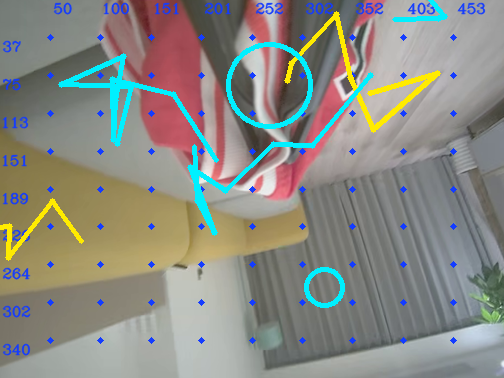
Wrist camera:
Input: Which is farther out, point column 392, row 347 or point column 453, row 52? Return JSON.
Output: {"result": "point column 392, row 347"}
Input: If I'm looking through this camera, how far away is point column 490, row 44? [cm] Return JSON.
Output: {"result_cm": 116.4}
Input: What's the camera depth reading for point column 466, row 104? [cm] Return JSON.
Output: {"result_cm": 181.1}
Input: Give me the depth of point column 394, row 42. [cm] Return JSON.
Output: {"result_cm": 105.7}
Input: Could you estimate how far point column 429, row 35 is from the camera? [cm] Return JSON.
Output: {"result_cm": 105.2}
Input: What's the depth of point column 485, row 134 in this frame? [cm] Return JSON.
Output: {"result_cm": 205.3}
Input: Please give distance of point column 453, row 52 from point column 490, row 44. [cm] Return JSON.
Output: {"result_cm": 20.2}
